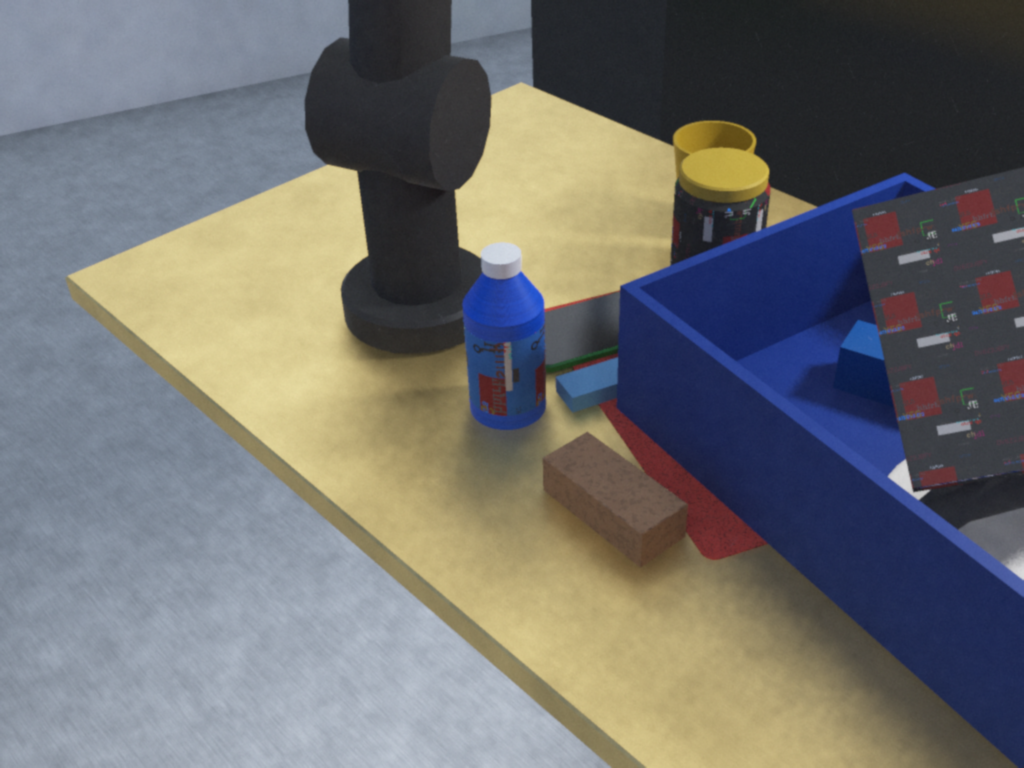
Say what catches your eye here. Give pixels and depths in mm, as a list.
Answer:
- bottle [505,342]: 879 mm
- jar [718,200]: 1002 mm

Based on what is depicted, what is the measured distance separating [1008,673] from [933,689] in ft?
0.236

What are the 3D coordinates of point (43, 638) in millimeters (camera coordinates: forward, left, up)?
(1988, 801, -435)

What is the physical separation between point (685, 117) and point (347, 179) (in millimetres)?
601

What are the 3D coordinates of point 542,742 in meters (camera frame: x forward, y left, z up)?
(1.795, -0.047, -0.553)

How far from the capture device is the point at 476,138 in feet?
3.127

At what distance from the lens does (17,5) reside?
332.3 centimetres

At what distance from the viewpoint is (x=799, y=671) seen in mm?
741

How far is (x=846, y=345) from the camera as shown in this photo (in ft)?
3.049

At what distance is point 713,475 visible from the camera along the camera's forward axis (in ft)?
2.810

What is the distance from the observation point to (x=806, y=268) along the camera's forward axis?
97.2cm

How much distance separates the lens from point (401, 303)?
101.5 centimetres

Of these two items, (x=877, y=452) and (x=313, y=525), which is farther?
(x=313, y=525)

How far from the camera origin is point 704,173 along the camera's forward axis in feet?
3.334

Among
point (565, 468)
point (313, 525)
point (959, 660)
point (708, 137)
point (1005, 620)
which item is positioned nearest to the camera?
point (1005, 620)

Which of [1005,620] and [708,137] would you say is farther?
[708,137]

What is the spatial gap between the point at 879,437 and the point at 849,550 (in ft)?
0.609

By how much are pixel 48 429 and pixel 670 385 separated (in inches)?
74.86
